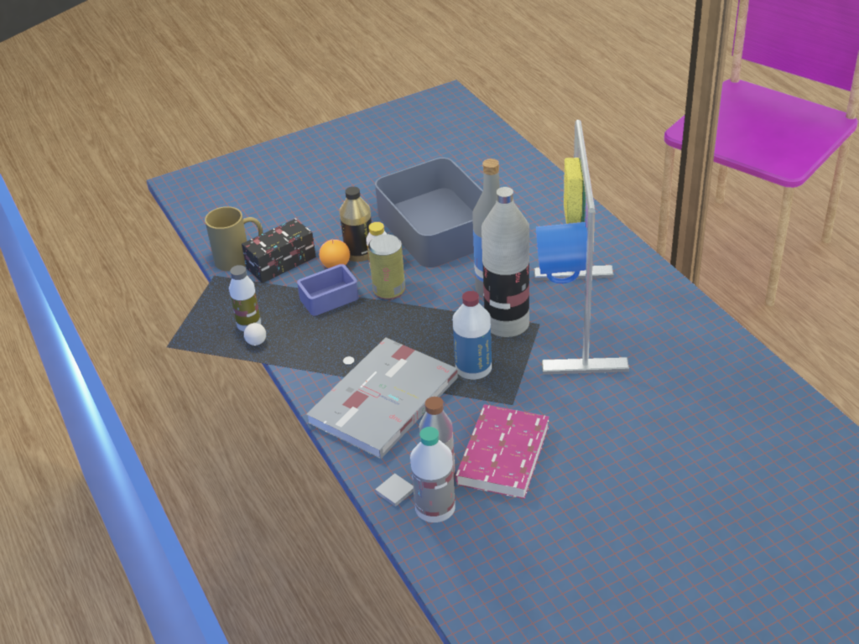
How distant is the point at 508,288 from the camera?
7.373ft

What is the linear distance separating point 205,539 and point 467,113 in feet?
4.148

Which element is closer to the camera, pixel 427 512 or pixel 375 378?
pixel 427 512

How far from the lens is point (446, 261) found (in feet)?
8.240

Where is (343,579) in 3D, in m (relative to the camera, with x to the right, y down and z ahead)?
(-0.211, 0.632, 2.951)

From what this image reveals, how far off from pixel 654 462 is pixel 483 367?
14.44 inches

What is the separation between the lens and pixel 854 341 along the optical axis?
137.34 inches

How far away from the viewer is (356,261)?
2.533 m

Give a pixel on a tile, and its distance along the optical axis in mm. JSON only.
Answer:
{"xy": [394, 490], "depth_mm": 2039}

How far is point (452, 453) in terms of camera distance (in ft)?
6.620

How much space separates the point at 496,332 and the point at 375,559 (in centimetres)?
91.3

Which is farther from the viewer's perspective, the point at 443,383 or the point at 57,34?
the point at 57,34

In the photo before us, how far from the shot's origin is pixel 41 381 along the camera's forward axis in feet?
11.649

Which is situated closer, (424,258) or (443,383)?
(443,383)

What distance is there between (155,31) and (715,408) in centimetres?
376.6

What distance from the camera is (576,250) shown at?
2.109m

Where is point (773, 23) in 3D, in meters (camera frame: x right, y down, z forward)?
(1.014, -0.883, 3.544)

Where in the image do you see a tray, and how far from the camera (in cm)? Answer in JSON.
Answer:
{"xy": [328, 289], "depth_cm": 246.3}

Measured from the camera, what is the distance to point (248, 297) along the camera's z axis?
2331mm
